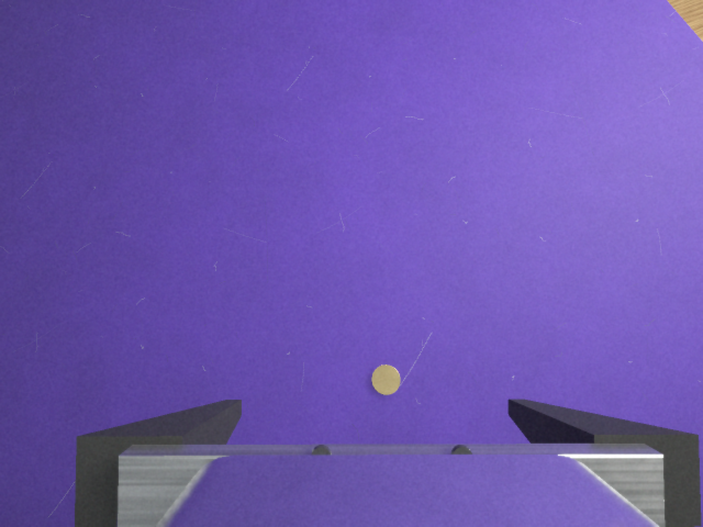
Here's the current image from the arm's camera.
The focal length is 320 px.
1. How far away does the coin near (386, 379) sit from the point where this was shot in centimetres? Reply in plain English.
Somewhere near 26.6 centimetres.
2. What's the camera's distance to the spot at (462, 138) in centimetres? Reply in plain English.
The depth is 31.1 centimetres.
3. Please tell me the depth of the spot at (84, 188) as seen from the camera. Measure in centimetres. Reply in plain English.
Roughly 35.1 centimetres from the viewpoint.
